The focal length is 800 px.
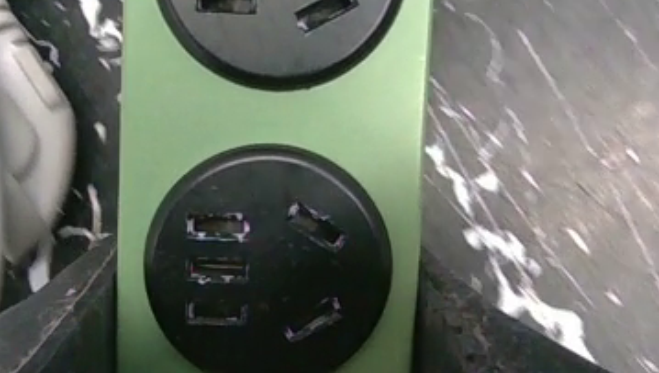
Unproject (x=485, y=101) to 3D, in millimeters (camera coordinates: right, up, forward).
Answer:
(30, 17, 157)

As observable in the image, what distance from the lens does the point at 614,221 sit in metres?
0.151

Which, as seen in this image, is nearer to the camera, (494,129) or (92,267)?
(92,267)

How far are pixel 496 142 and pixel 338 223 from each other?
0.180ft

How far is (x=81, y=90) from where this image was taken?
0.172m

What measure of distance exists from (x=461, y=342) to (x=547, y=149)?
2.52 inches

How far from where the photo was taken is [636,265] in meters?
0.149

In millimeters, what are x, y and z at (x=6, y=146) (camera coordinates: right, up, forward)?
(-62, 8, 148)

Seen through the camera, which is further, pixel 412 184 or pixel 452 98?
pixel 452 98

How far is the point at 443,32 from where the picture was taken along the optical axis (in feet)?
0.526

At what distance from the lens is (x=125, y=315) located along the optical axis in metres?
0.119

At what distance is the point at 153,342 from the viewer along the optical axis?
0.119 m

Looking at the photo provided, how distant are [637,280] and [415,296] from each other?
0.052 m

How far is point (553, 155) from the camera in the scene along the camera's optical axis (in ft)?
0.506

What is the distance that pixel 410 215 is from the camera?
0.387ft

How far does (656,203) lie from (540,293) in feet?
0.088

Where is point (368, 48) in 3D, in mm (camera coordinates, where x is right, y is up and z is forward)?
(5, 19, 110)

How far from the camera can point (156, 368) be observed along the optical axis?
4.70 inches

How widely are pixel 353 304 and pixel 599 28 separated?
79 millimetres

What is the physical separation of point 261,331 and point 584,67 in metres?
0.084

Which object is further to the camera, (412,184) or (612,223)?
(612,223)
